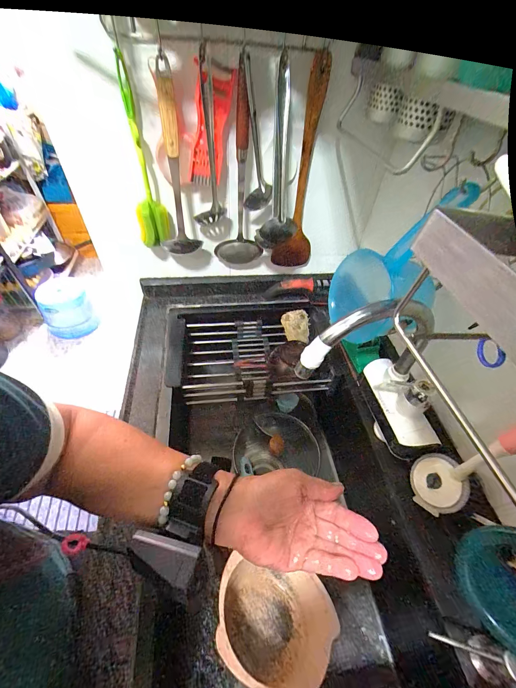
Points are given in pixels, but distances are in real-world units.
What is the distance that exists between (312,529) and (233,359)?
51.2cm

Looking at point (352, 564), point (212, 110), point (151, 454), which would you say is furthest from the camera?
point (212, 110)

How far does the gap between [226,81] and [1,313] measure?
1.938m

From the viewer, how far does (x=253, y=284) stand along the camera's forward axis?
0.756 metres

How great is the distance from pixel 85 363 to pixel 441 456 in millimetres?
2009

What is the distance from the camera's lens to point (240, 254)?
668 millimetres

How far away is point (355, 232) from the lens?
0.704m

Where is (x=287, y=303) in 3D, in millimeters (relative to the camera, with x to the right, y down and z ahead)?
(78, -108, 768)

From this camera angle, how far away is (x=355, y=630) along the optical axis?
49.2 centimetres

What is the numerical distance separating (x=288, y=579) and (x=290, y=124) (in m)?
0.794

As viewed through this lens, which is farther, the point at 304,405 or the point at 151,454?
the point at 304,405

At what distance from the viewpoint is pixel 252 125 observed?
0.462m

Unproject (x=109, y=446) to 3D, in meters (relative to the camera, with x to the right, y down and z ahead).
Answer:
(-0.149, 0.103, 0.289)

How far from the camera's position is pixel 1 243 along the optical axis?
5.087ft

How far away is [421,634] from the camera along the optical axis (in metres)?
0.465

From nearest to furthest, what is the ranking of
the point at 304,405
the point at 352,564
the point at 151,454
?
the point at 352,564
the point at 151,454
the point at 304,405

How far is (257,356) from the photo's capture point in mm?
750

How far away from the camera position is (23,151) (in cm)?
160.8

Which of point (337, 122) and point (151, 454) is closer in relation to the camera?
point (151, 454)

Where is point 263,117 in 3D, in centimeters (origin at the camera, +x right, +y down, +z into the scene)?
(0.9, -39.1, 49.4)

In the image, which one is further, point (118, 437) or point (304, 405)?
point (304, 405)

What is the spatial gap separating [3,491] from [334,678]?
1.872ft

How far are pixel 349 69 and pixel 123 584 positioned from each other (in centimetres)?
80.8
